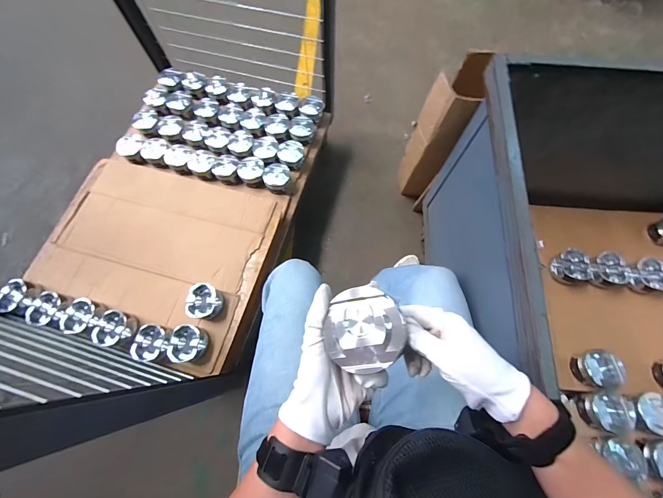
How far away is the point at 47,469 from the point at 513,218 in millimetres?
915

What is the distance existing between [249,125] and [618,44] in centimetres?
195.3

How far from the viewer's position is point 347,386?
1.042ft

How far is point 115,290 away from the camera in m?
0.81

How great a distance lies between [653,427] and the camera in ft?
2.05

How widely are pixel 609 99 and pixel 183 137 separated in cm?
114.5

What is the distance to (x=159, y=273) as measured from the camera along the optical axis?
2.753ft

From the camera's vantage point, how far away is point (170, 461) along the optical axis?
2.960 ft

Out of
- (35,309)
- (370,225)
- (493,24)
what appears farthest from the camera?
(493,24)

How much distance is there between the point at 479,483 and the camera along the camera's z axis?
0.846ft

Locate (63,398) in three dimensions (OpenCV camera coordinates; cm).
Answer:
(-36.4, 20.2, 40.1)

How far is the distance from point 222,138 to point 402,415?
3.177 ft

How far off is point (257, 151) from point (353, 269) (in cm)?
53.7

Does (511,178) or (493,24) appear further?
(493,24)

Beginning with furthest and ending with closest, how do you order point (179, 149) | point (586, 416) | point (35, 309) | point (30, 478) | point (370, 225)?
point (370, 225)
point (179, 149)
point (35, 309)
point (586, 416)
point (30, 478)

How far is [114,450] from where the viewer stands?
2.531 ft

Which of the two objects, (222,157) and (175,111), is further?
(175,111)

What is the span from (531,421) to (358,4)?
1.70m

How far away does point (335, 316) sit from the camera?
322 mm

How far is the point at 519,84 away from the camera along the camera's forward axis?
544 millimetres

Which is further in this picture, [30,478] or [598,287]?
[598,287]

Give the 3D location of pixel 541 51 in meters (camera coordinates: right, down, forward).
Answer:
(0.969, -0.912, 1.365)

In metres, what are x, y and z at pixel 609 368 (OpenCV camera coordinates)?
(0.626, 0.269, 0.666)
